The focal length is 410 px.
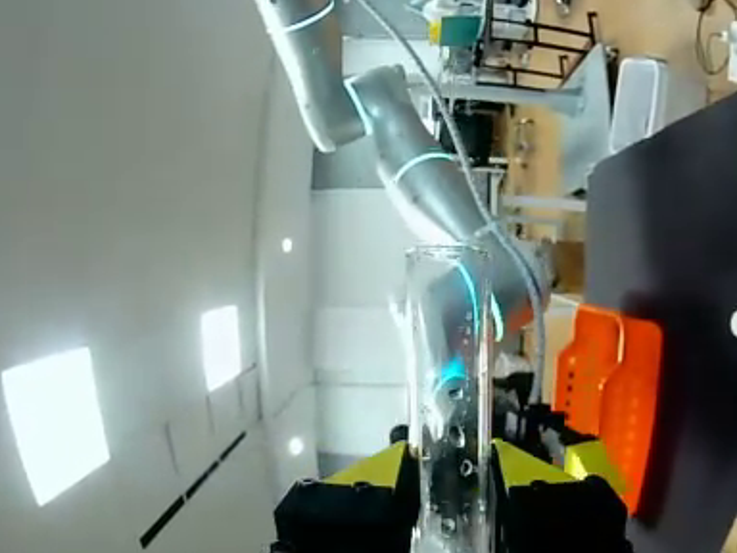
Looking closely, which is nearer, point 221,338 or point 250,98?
point 221,338

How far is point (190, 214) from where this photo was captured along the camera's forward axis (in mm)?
2737

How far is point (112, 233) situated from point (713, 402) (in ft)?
7.87

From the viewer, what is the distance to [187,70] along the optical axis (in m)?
2.40

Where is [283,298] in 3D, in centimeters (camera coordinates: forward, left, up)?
(450.1, 96.1, -23.9)

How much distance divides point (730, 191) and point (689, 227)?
0.08 metres

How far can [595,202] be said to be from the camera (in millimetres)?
585

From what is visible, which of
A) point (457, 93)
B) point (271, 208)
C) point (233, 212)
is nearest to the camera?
point (457, 93)

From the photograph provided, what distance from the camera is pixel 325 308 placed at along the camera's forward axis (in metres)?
5.41

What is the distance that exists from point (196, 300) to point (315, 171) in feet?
10.28

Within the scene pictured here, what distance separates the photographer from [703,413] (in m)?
0.28

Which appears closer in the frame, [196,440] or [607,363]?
[607,363]

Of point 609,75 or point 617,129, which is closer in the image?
point 617,129

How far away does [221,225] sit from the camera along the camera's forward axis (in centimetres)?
322.3

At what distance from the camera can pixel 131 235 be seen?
2064mm

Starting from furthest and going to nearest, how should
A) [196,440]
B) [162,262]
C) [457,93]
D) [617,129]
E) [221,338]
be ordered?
[221,338]
[196,440]
[162,262]
[457,93]
[617,129]

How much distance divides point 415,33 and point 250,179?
3.35 m

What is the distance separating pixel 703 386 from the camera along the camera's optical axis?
11.44 inches

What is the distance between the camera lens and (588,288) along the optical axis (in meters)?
0.61

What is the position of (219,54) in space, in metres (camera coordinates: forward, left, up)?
(2.788, 1.273, 1.757)

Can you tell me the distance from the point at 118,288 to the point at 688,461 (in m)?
2.39

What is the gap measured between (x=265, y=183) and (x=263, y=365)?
1.77 metres

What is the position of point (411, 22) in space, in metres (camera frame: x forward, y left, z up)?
(5.079, -0.456, 3.696)
